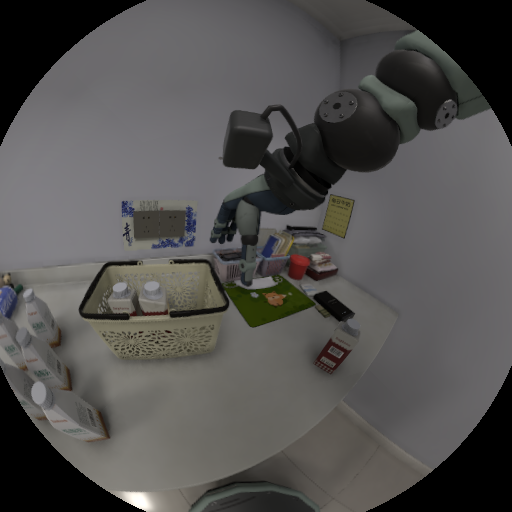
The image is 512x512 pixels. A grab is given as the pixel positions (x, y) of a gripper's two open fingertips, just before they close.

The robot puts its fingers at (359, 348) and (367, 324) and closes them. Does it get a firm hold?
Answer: No

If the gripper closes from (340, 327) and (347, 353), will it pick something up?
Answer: No

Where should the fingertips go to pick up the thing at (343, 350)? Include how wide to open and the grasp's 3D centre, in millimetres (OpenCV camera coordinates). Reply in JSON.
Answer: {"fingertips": [[331, 326], [360, 343]], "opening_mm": 73, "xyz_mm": [178, 156, 272]}

